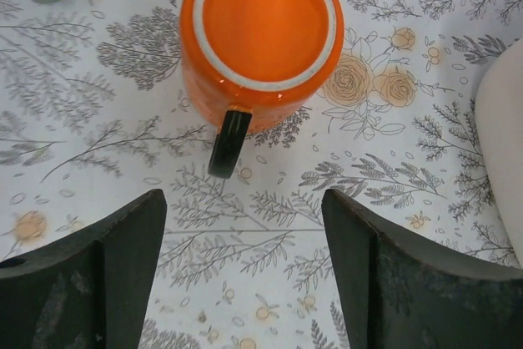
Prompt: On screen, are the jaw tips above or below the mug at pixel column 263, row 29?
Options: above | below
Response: below

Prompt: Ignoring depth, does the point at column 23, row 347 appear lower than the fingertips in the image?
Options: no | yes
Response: yes

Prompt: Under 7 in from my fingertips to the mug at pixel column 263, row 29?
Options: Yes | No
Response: Yes

